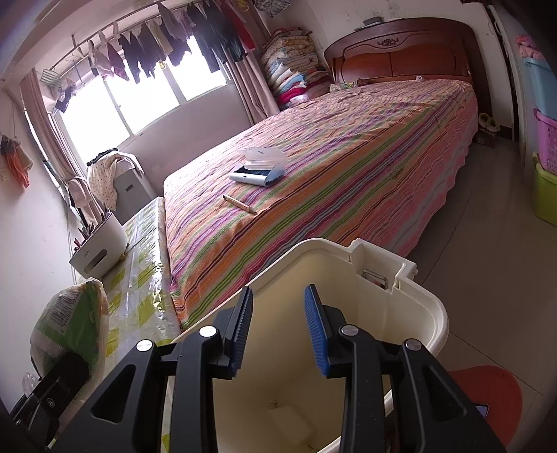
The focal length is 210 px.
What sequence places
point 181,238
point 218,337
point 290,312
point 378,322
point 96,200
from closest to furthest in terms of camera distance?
point 218,337 → point 378,322 → point 290,312 → point 181,238 → point 96,200

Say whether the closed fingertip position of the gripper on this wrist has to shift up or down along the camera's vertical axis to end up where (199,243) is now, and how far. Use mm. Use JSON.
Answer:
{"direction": "up", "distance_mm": 26}

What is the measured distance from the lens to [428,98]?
0.586m

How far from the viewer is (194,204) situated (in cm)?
50.1

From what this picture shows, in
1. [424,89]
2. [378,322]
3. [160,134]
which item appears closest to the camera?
[378,322]

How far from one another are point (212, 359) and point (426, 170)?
27.04 inches

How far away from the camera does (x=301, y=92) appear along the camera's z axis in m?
2.040

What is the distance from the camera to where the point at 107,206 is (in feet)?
5.179

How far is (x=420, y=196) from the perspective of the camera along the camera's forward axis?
0.515 meters

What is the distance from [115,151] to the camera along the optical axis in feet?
5.251

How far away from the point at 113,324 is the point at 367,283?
0.404 m

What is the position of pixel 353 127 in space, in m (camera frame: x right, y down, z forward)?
(0.201, -0.295, 0.496)

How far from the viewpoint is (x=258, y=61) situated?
2143mm

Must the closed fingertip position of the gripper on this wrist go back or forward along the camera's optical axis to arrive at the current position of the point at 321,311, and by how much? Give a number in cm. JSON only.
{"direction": "back", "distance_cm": 3.5}

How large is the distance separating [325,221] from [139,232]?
607 mm

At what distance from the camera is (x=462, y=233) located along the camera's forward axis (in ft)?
1.952

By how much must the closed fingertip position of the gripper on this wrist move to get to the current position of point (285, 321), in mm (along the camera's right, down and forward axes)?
(7, 59, 102)

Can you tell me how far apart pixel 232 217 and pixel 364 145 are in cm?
31.4

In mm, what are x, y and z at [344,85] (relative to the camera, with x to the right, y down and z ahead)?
(616, -1424, 1570)

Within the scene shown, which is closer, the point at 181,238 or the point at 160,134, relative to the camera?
the point at 181,238

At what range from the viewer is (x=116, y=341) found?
0.234m

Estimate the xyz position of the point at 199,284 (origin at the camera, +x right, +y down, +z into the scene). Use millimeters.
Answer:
(-115, 68, 292)

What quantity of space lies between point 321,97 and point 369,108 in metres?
1.268

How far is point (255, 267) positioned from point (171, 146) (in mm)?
2619

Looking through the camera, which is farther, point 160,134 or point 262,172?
point 160,134

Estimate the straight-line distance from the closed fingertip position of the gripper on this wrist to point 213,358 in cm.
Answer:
6.7

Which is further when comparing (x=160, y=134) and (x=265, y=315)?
(x=160, y=134)
